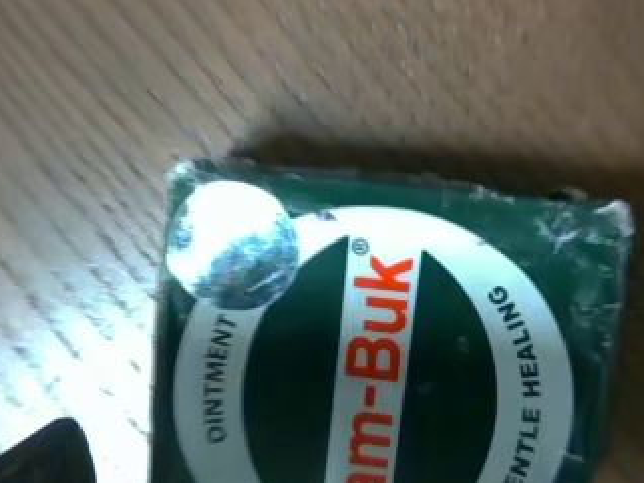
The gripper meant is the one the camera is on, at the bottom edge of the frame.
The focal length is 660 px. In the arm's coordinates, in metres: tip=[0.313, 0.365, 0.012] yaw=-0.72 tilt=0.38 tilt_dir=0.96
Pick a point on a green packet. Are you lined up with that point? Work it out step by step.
Green packet: at (393, 306)
Where the gripper would land: (365, 466)
Offset right in the image ≈ 0.004 m
Offset up in the image ≈ 0.025 m
Image right, in the arm's axes = (cos(yaw), sin(yaw)) = (cos(-0.72), sin(-0.72)) = (0.752, -0.659)
Image up, in the arm's axes = (-sin(yaw), cos(yaw)) = (0.659, 0.752)
Move = offset right × image right + offset up × image up = 0.004 × (0.752, -0.659) + 0.025 × (0.659, 0.752) = (0.019, 0.016) m
New position = tip + move = (0.313, 0.365) + (0.019, 0.016) = (0.332, 0.381) m
Distance to move = √(0.019² + 0.016²) = 0.025 m
Lined up (within 0.02 m)? 0.025 ≥ 0.02, so no
